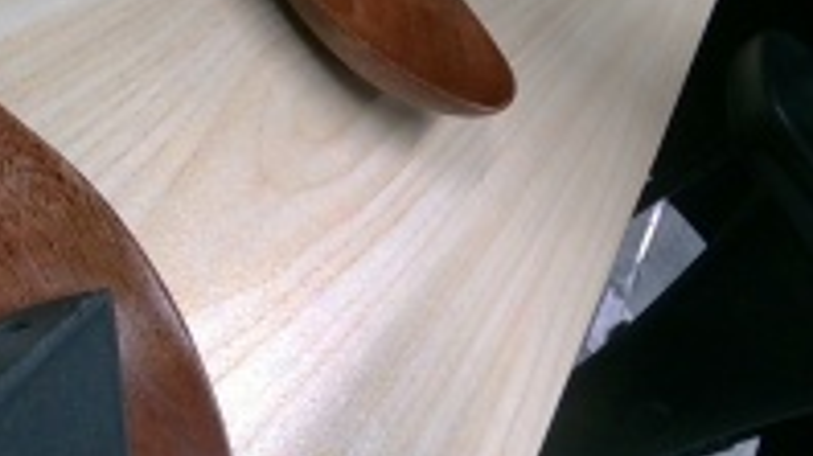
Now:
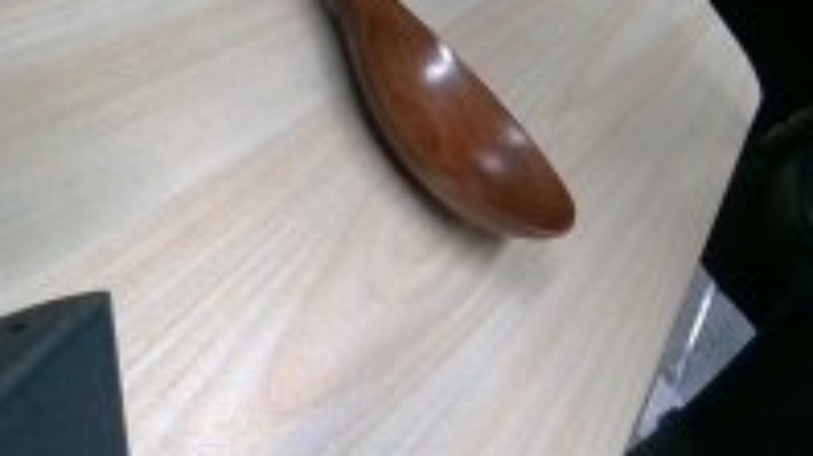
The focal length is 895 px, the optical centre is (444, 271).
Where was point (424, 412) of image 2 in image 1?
[329, 325]
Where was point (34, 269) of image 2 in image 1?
out of view
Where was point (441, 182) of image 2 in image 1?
[352, 46]
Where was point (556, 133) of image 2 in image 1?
[493, 4]
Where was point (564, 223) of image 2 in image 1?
[503, 99]
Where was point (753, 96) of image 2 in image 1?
out of view
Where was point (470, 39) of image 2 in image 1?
out of view
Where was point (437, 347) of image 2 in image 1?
[346, 245]
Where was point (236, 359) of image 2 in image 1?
hidden
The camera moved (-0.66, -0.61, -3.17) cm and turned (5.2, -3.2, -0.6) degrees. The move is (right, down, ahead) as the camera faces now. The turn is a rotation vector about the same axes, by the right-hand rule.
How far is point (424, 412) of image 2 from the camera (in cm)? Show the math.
Same point in image 1: (329, 325)
Lens distortion: small
Without the rotation = (329, 325) rotated by (-5.2, 3.2, 0.6) degrees = (378, 406)
Parallax in x = 378 - 424 = -46 px
Pixels from centre = 378 - 444 = -66 px
Depth = (focal length × move right - pixels from centre × move ahead) / parallax = (895 × (-0.66) - (-66) × (-3.17)) / (-46) = (-590.7 - 209.22) / (-46) = -799.92 / (-46) = 17.4 cm
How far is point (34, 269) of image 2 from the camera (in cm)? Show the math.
Same point in image 1: out of view, so can't triangulate
Depth ≈ 12.7 cm
